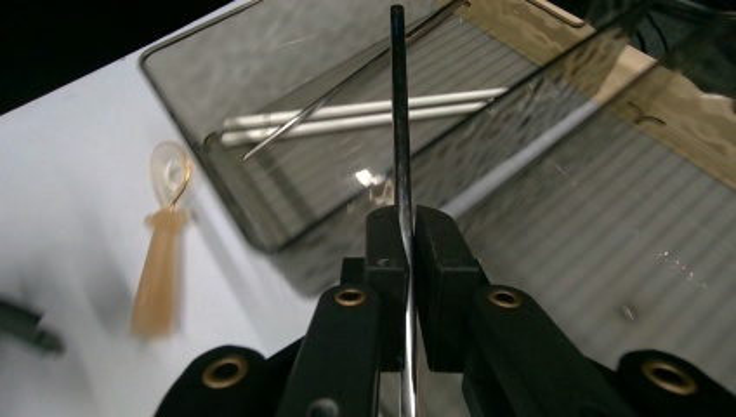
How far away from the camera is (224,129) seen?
271mm

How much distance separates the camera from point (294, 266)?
16.6 cm

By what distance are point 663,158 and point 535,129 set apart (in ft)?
0.283

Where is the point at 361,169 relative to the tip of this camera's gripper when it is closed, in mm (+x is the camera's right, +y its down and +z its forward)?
(-12, -35, 138)

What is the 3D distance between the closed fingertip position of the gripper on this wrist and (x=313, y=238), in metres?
0.054

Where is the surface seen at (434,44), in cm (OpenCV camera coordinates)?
(5.5, -13.3, 30.2)

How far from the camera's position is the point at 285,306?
8.43 inches

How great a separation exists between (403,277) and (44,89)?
40.1 cm

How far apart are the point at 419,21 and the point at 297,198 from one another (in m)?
0.191

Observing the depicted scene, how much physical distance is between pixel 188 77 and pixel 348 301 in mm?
220

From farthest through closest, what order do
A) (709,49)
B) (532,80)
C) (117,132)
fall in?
(117,132) > (709,49) > (532,80)

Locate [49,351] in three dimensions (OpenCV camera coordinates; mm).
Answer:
(-149, 67, 175)

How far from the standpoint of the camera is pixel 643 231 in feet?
0.712

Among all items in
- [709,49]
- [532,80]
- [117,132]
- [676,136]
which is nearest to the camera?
[532,80]

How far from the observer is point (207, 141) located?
270 mm

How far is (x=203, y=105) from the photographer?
255 mm

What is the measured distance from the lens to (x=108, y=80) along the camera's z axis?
32.0 cm

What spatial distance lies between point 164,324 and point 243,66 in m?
0.170

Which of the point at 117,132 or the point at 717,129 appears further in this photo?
the point at 117,132

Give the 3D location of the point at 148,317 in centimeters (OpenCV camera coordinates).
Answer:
(-12.0, 5.9, 20.6)

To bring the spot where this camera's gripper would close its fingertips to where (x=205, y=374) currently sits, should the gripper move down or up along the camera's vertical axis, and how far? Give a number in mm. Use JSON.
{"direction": "down", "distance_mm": 17}

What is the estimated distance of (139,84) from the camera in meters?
0.314

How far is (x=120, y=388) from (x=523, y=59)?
336 mm

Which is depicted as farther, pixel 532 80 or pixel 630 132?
pixel 630 132

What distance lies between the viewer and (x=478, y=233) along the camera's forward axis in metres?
0.222

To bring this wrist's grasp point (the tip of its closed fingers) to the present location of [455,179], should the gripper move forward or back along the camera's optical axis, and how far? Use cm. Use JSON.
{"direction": "forward", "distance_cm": 9.9}

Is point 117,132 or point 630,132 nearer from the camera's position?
point 630,132
